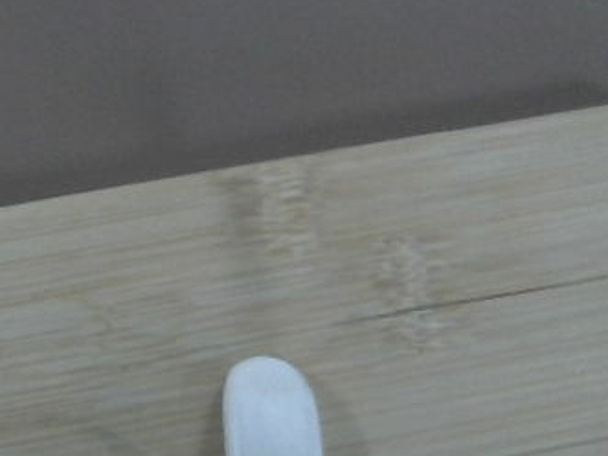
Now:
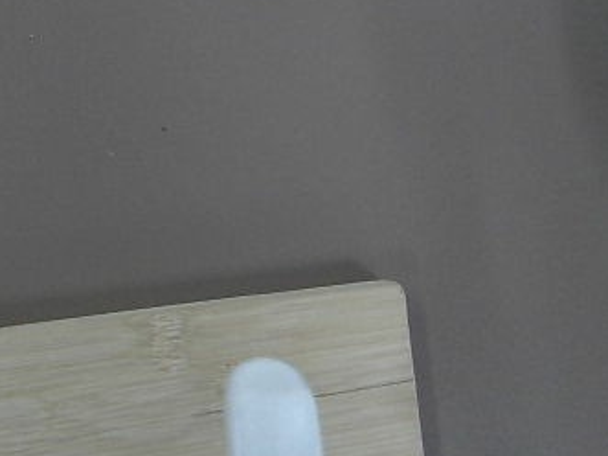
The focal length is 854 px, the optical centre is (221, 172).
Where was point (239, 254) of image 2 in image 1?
[394, 78]
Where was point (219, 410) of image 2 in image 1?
[378, 315]
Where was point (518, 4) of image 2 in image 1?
out of view
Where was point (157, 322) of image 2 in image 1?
[264, 176]
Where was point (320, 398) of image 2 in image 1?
[551, 290]
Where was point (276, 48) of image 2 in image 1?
out of view
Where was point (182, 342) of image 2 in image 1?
[308, 207]
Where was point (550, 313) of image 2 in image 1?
out of view
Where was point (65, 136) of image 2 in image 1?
out of view
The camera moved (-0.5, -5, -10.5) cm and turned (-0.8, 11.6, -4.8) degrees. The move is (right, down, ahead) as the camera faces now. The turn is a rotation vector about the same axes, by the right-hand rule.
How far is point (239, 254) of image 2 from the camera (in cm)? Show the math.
In image 1: (394, 78)
Lens distortion: small
Without the rotation = (394, 78) rotated by (0.8, -11.6, 4.8) degrees = (227, 75)
Parallax in y = 75 - 254 = -179 px
Pixels from centre = 75 - 172 = -97 px
Depth = (focal length * move down - pixels from centre * move ahead) / parallax = (854 * (-5) - (-97) * (-10.5)) / (-179) = (-4270 - 1018.5) / (-179) = -5288.5 / (-179) = 29.5 cm
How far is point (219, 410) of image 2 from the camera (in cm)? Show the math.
In image 1: (378, 315)
Lens distortion: small
Without the rotation = (378, 315) rotated by (0.8, -11.6, 4.8) degrees = (192, 306)
Parallax in y = 306 - 410 = -104 px
Pixels from centre = 306 - 172 = 134 px
Depth = (focal length * move down - pixels from centre * move ahead) / parallax = (854 * (-5) - 134 * (-10.5)) / (-104) = (-4270 - (-1407)) / (-104) = -2863 / (-104) = 27.5 cm
